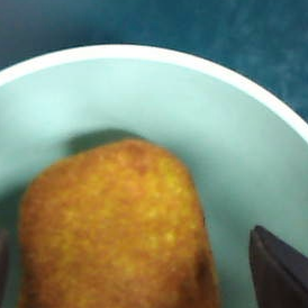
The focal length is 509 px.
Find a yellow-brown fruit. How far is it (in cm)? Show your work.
Location: (118, 270)
Edges: (21, 264), (215, 264)
Apparent span = 215 - 21 = 194 px
Real span ≈ 4.9 cm
Depth = focal length · real span / apparent span = 509 · 4.9 / 194 = 12.9 cm
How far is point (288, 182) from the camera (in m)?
0.13
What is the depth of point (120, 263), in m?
0.12
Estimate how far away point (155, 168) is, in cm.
13.3
